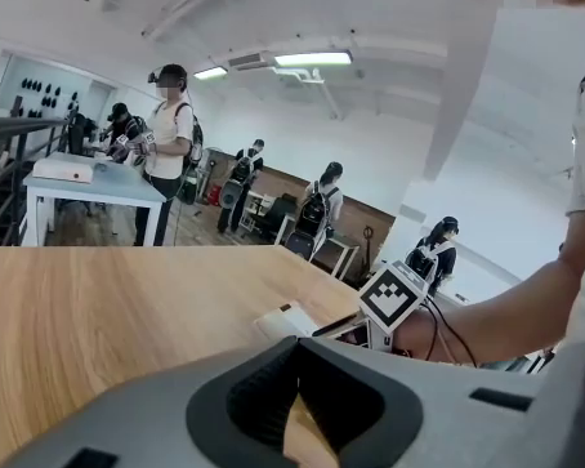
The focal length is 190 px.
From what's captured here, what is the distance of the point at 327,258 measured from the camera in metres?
3.473

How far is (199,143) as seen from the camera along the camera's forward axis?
1.500m

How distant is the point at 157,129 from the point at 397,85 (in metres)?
3.115

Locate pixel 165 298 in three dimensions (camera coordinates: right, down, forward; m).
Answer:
(-0.290, 0.145, 0.384)

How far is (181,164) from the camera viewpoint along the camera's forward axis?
140.2cm

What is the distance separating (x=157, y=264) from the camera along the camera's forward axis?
1.587ft

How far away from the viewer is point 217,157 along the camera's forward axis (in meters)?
4.999

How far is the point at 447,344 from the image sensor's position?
0.604ft

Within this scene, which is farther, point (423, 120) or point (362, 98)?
point (362, 98)

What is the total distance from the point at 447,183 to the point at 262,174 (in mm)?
3592

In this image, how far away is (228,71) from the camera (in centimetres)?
328.0

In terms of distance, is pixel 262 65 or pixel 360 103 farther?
pixel 360 103

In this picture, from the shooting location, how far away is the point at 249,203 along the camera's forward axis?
407.6 cm

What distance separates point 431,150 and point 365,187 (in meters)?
1.485

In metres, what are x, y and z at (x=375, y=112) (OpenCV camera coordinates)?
(1.515, -2.243, 3.118)

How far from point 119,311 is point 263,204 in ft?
12.097

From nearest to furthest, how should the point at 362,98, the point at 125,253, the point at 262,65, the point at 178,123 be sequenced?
1. the point at 125,253
2. the point at 178,123
3. the point at 262,65
4. the point at 362,98

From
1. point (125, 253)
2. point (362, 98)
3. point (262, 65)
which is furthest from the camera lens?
point (362, 98)

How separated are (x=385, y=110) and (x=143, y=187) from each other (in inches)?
147.04

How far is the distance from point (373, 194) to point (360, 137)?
3.604 ft

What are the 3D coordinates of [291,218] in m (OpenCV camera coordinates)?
(-0.010, -0.251, 3.118)

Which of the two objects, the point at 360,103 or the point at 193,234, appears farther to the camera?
the point at 360,103

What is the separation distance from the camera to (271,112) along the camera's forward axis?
420.9 centimetres
